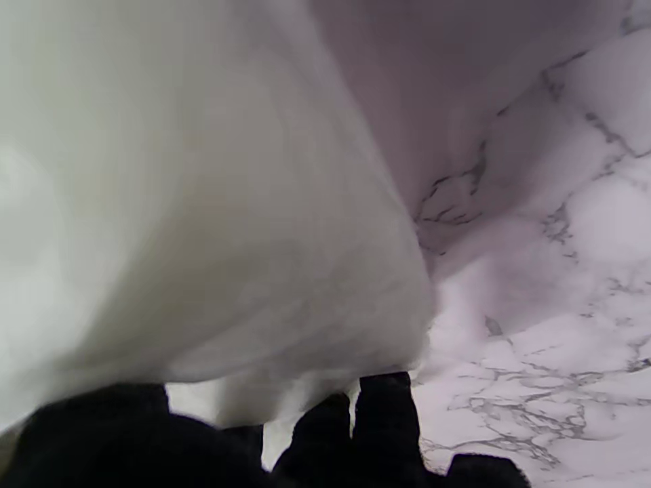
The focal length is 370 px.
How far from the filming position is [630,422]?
22.9 centimetres

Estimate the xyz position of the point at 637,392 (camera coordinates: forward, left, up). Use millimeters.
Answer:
(208, -172, -82)

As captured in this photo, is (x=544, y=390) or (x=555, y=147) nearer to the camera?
(x=555, y=147)

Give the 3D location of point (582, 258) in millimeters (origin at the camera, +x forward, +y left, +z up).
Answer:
(153, -102, -6)

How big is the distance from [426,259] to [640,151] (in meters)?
0.078

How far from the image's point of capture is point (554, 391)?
0.714ft

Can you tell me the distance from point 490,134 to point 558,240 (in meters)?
0.056

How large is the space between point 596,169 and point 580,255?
1.56 inches

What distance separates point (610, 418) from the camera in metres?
0.230

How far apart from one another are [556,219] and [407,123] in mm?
68

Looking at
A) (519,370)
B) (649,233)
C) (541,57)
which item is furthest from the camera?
(519,370)

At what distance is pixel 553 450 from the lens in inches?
10.56

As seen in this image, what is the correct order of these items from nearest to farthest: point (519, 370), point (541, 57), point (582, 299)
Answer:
1. point (541, 57)
2. point (582, 299)
3. point (519, 370)

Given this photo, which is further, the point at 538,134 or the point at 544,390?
the point at 544,390

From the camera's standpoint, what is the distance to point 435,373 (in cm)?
22.1

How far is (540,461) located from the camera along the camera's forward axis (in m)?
0.283

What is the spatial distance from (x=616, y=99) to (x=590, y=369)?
0.489 ft

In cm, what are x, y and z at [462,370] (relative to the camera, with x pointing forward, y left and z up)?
(21.5, -7.8, -7.3)

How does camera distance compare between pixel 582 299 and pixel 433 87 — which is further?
pixel 582 299

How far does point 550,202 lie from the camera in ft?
0.452

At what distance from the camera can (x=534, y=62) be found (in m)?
0.110

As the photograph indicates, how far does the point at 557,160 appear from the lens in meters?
0.128
